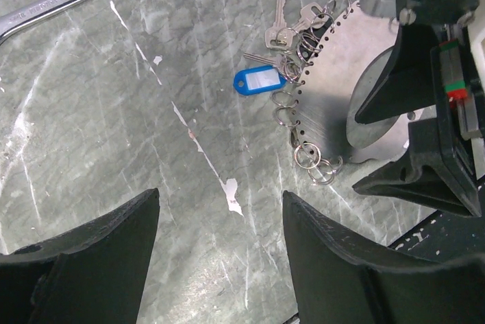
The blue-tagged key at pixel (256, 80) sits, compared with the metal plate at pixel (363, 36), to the left in the photo.
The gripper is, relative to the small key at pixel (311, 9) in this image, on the left.
